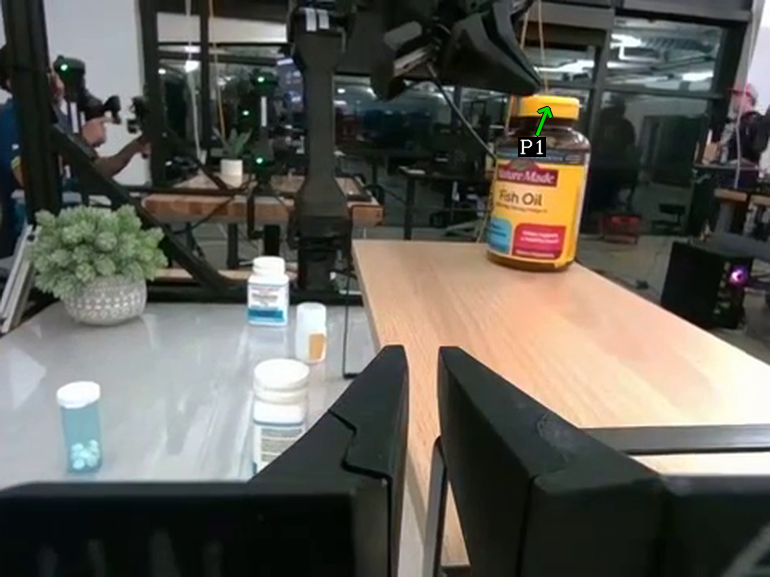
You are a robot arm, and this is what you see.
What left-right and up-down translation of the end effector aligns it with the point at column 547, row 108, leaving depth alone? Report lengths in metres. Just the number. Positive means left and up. [-0.121, +0.044]
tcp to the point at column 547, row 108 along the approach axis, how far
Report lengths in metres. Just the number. 0.352
